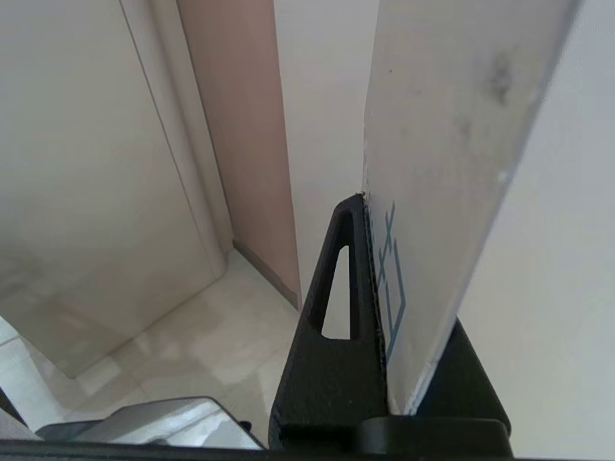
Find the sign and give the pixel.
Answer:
(452, 158)

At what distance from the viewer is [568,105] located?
0.973 ft

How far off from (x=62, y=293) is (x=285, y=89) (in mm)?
609

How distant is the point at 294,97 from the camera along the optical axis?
54.0 cm

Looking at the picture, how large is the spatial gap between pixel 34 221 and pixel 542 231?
755 mm

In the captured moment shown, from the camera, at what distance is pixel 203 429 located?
0.654 m

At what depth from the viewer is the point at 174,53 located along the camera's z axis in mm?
809

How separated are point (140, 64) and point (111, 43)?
0.181ft

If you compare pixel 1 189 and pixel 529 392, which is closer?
pixel 529 392

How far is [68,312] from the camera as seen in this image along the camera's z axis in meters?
0.875

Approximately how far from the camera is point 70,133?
27.72 inches

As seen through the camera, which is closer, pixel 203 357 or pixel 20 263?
pixel 20 263

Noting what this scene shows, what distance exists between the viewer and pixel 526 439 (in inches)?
22.40

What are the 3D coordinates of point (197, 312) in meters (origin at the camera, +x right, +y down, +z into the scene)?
(-0.267, 0.198, 1.058)

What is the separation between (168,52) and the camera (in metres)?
0.790

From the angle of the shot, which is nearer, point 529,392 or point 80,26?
point 529,392

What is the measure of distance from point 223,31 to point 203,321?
64.3 centimetres

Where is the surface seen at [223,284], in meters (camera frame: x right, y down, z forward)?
(-0.210, 0.136, 1.099)
